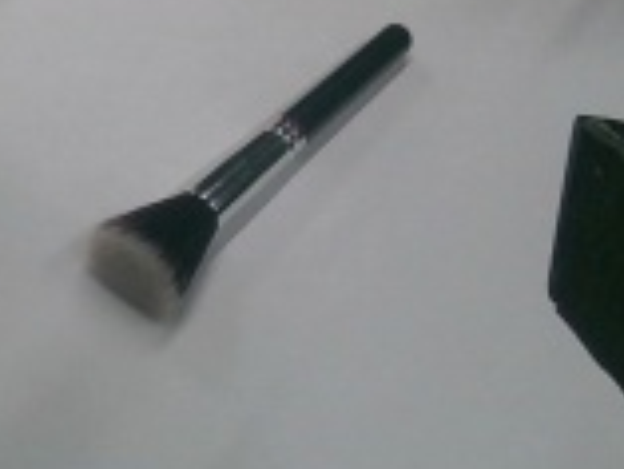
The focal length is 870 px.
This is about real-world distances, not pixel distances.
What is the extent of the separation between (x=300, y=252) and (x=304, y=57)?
86 mm

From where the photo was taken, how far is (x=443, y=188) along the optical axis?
10.97 inches

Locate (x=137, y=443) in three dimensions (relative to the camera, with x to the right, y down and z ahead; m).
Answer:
(-0.041, 0.048, 0.199)

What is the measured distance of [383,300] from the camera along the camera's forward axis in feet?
0.80

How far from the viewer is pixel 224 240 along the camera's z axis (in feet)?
0.79

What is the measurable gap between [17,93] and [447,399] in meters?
0.15

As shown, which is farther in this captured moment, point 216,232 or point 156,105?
point 156,105

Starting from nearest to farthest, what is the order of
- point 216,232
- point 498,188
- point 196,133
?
1. point 216,232
2. point 196,133
3. point 498,188

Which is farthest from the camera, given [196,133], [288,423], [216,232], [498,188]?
[498,188]

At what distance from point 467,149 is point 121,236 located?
0.13 m

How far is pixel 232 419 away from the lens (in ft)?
0.69

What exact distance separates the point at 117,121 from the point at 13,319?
0.08 m

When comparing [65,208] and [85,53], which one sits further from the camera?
[85,53]

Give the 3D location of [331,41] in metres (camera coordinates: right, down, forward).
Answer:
(0.006, -0.069, 0.310)

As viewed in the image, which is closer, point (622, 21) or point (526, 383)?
point (526, 383)

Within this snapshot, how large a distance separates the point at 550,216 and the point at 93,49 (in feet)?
0.51

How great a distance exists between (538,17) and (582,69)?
3.1 cm

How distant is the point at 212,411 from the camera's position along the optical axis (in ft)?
0.69

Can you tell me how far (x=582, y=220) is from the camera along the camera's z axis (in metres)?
0.10

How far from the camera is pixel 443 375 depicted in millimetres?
235

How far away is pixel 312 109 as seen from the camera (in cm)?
27.0

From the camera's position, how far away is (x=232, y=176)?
0.789ft

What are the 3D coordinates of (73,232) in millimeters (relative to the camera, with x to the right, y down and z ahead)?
(-65, 0, 228)
